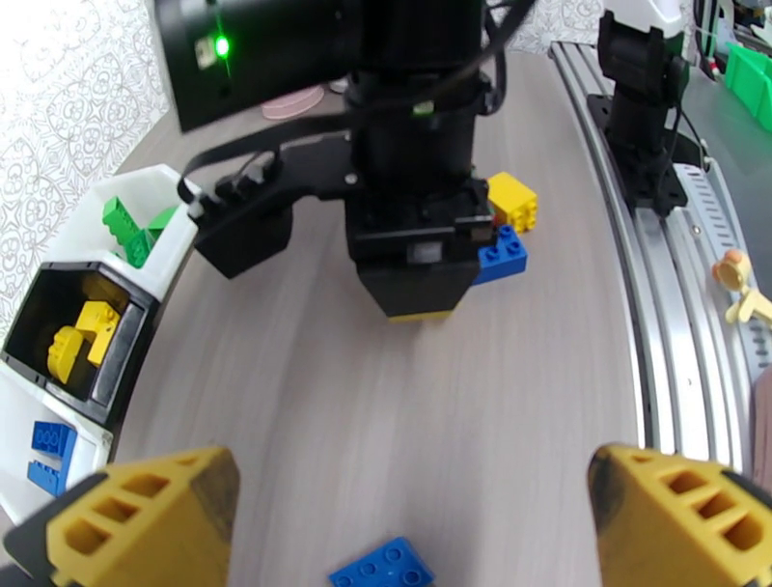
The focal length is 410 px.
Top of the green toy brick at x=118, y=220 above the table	68 millimetres.
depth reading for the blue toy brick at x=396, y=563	168 millimetres.
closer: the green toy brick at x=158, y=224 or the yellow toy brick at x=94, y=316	The yellow toy brick.
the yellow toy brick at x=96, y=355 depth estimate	258 millimetres.
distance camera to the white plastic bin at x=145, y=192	351 millimetres.
